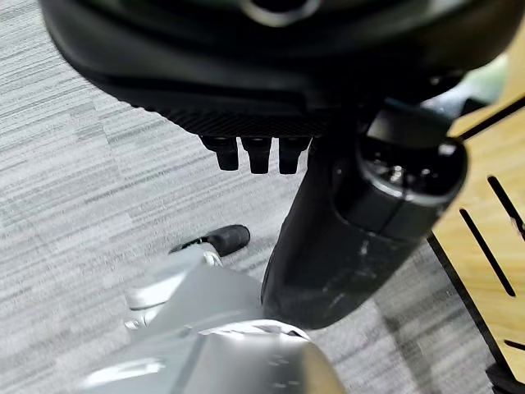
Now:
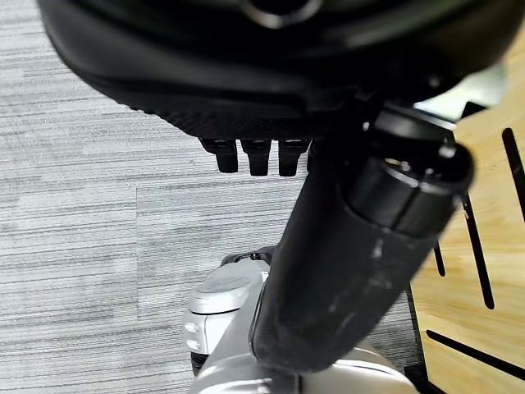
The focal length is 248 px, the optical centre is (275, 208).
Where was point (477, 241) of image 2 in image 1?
out of view
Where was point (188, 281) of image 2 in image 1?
hidden
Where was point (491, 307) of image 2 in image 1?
out of view
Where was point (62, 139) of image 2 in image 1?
[80, 278]
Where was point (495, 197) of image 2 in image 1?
out of view
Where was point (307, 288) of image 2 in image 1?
on the gripper
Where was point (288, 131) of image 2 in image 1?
on the gripper
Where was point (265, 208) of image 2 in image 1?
hidden
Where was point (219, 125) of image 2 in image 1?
on the gripper
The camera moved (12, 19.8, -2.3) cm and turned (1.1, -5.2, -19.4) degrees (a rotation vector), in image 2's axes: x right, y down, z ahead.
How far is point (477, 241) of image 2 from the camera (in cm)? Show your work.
Same point in image 1: out of view, so can't triangulate
Estimated depth: about 35.4 cm
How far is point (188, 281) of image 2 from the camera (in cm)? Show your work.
Same point in image 1: hidden, so can't triangulate
Estimated depth: about 58.5 cm
